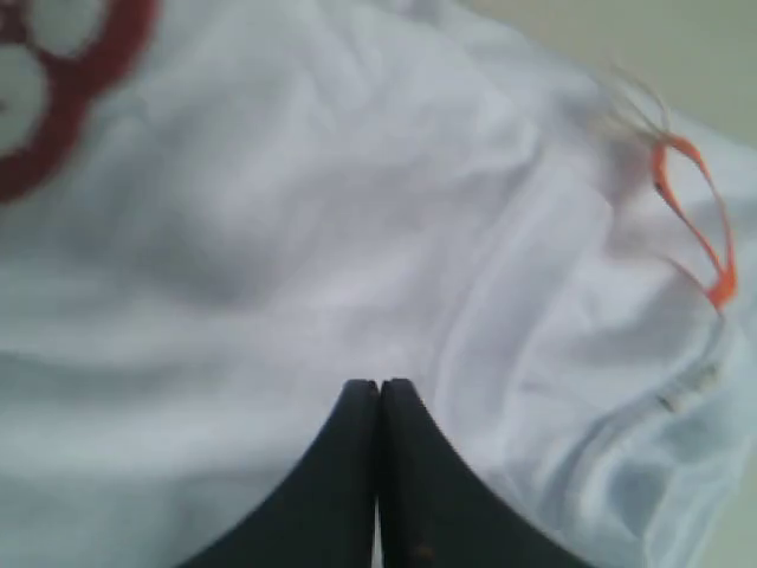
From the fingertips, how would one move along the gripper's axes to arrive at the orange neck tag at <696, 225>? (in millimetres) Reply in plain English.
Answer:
106 millimeters right, 16 millimeters up and 82 millimeters forward in the hand's frame.
